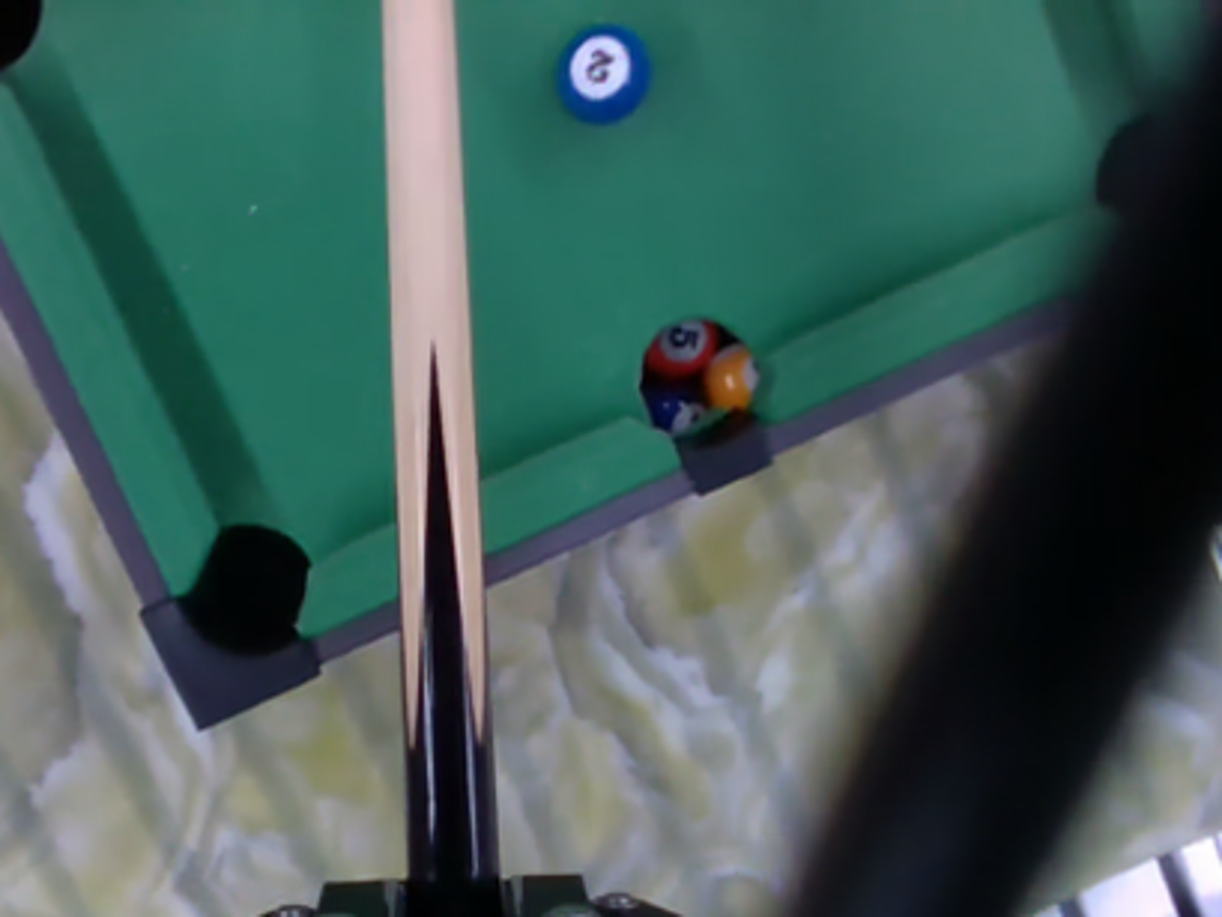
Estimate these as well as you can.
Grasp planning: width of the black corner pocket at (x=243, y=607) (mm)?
Around 30 mm, I'd say.

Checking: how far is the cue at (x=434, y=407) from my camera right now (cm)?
Around 17.2 cm.

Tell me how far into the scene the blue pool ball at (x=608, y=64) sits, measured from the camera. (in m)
Around 0.360 m.

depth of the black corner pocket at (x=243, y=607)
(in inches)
Somewhere near 15.3 in.

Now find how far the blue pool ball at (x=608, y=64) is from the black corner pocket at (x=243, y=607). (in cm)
Estimated: 18.0 cm.

